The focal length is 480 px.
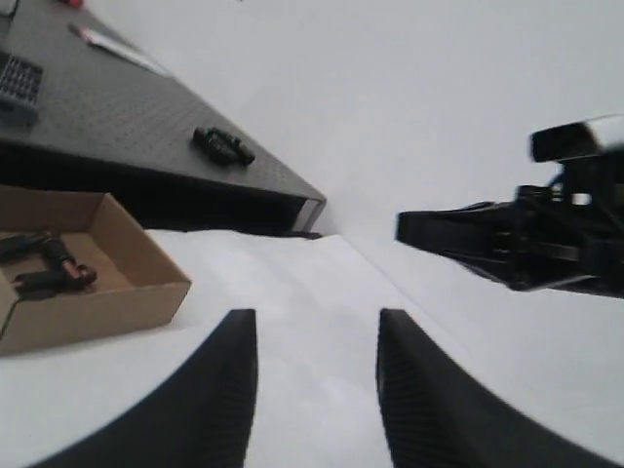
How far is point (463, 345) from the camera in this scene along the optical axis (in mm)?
768

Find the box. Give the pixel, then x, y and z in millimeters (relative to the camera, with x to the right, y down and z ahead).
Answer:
(108, 303), at (-150, 67, 357)

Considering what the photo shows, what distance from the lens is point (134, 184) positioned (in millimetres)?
593

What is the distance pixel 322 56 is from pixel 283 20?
0.14 meters

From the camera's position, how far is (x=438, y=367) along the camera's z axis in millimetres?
87

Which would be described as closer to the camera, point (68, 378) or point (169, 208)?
point (68, 378)

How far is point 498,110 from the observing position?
75.1 cm

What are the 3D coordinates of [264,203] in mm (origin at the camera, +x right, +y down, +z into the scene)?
(-79, -16, 796)

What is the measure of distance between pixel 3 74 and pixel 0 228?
8.75 inches

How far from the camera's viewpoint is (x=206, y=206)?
0.70 metres

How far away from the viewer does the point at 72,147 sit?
524mm

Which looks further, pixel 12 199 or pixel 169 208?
pixel 169 208

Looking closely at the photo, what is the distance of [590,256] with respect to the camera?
23.9 cm

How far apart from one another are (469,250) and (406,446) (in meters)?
0.17

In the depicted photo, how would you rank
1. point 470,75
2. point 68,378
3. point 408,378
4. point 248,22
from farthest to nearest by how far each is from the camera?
point 248,22 > point 470,75 > point 68,378 > point 408,378

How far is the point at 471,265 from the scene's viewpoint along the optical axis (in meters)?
0.25

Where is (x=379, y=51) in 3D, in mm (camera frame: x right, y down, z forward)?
(122, -294, 876)

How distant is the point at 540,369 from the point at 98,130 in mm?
690
